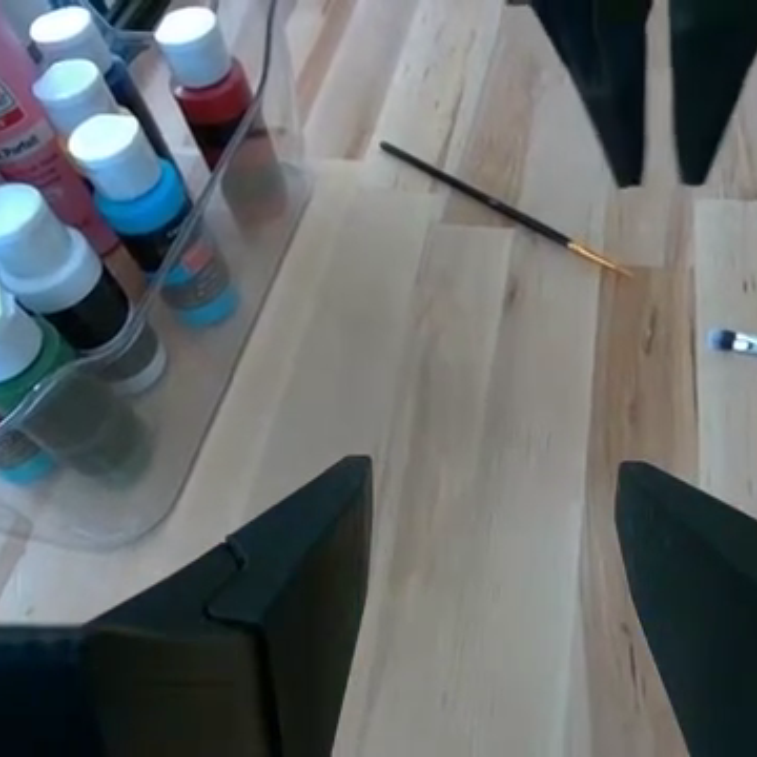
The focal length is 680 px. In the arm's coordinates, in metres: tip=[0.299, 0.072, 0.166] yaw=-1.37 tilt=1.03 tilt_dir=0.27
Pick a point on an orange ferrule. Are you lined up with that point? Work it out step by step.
Orange ferrule: at (589, 255)
Going straight down, the gripper lands at: (520, 726)
Error right in the picture ≈ 0.048 m
Error up in the picture ≈ 0.202 m
Picture right, in the arm's axes = (cos(yaw), sin(yaw)) = (cos(-1.37), sin(-1.37)) = (0.199, -0.980)
Picture up, in the arm's axes = (-sin(yaw), cos(yaw)) = (0.980, 0.199)
Move = error right * picture right + error up * picture up = 0.048 * (0.199, -0.980) + 0.202 * (0.980, 0.199) = (0.208, -0.007) m
New position = tip + move = (0.299, 0.072) + (0.208, -0.007) = (0.507, 0.065) m
Distance to move = sqrt(0.208^2 + (-0.007)^2) = 0.208 m
Lined up (within 0.02 m)? 0.208 >= 0.02, so no
